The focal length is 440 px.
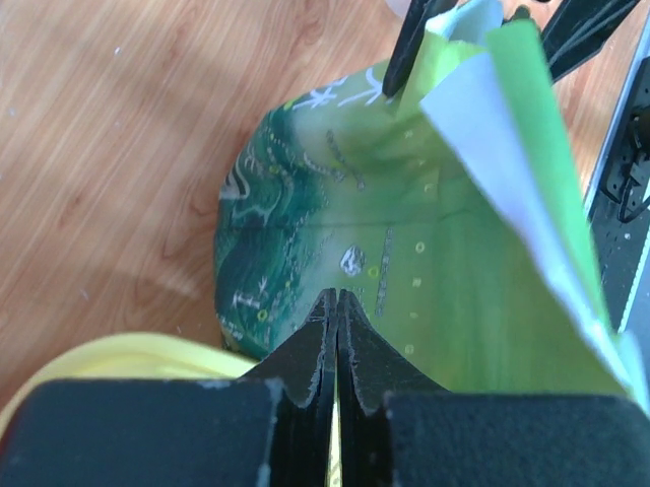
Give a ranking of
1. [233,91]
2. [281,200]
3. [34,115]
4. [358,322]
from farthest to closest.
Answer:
1. [233,91]
2. [34,115]
3. [281,200]
4. [358,322]

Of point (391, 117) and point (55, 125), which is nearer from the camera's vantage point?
point (391, 117)

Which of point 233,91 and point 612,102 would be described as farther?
point 612,102

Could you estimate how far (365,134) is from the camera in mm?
193

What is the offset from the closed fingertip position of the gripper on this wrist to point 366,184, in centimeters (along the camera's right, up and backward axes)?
(1.5, 4.7, -5.7)

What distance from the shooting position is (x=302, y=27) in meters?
0.368

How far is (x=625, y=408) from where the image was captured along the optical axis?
0.032 meters

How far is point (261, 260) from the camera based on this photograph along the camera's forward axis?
23.7cm

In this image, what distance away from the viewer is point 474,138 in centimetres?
11.5

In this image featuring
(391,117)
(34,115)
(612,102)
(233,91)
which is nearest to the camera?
(391,117)

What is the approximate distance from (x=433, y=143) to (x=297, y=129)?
0.076 metres

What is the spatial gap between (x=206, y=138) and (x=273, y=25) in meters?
0.111

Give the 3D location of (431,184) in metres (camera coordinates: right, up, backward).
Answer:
(0.044, 0.025, -0.180)

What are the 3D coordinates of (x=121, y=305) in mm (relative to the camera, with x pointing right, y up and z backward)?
(-143, -44, -311)

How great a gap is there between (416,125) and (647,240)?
52.3 centimetres

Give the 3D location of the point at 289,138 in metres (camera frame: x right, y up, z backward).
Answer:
(-0.018, 0.054, -0.226)

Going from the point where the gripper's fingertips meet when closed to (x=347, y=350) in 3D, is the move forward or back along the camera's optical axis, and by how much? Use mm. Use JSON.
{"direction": "back", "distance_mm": 56}

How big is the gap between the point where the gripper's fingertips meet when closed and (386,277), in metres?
0.043

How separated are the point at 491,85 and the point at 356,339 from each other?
0.245ft

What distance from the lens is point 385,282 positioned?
7.32 inches

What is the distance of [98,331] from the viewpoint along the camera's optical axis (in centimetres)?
30.5

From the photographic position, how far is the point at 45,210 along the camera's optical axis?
295 mm

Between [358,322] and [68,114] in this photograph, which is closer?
[358,322]

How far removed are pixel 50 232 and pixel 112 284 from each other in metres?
0.051

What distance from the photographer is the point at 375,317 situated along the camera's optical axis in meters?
0.183

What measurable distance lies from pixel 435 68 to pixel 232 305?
0.508ft

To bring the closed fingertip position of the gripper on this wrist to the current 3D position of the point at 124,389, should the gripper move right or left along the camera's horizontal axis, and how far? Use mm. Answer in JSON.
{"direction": "left", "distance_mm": 19}
